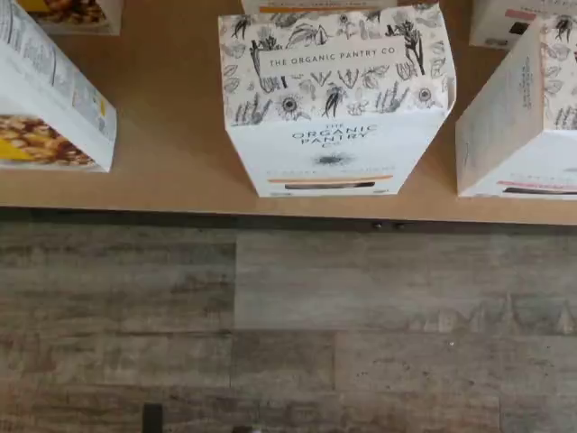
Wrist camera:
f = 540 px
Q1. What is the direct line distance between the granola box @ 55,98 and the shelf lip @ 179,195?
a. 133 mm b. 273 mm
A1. a

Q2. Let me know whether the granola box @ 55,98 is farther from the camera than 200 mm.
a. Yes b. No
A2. a

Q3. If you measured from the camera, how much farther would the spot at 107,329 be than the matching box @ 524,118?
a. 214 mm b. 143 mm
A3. a

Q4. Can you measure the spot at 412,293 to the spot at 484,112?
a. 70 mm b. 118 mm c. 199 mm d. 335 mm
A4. c

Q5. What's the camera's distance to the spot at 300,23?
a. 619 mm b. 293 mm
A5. b

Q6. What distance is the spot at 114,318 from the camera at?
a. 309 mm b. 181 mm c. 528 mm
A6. c

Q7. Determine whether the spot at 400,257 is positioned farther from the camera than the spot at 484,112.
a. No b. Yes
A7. b

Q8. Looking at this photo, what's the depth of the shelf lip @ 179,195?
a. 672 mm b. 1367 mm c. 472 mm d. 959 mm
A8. c

